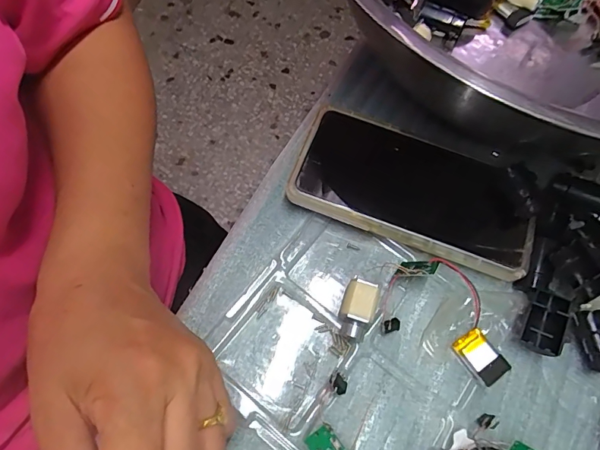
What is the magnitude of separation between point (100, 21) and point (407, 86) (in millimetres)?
215

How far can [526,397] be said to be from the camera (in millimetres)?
260

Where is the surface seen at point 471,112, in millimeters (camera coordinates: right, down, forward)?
(110, -72, 271)

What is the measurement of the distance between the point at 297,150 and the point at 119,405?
20.7 cm

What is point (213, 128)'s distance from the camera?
3.914ft

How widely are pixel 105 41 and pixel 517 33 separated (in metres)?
0.331

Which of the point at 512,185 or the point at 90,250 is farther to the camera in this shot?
the point at 512,185

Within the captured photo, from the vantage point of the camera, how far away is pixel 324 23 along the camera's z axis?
4.541ft

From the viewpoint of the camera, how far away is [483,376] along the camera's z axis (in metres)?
0.255

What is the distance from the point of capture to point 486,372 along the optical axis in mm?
255

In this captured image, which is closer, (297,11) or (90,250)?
(90,250)

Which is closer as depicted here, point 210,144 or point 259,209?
point 259,209

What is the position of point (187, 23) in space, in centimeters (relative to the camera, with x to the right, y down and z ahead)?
(-36.0, -64.8, 135.9)

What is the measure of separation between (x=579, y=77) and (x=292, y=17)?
1.191 m

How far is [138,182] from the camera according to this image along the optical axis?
0.859ft

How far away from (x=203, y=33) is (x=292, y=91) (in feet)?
1.140

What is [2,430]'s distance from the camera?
0.862 feet

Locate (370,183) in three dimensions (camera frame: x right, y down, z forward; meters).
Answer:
(0.054, -0.032, 0.327)

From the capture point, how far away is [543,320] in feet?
0.872

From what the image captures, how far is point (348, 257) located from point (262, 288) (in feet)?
0.203

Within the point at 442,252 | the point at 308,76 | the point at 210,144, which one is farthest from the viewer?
the point at 308,76

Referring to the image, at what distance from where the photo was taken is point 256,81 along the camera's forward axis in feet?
4.182

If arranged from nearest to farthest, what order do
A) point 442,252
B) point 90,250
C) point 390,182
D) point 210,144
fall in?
point 90,250
point 442,252
point 390,182
point 210,144
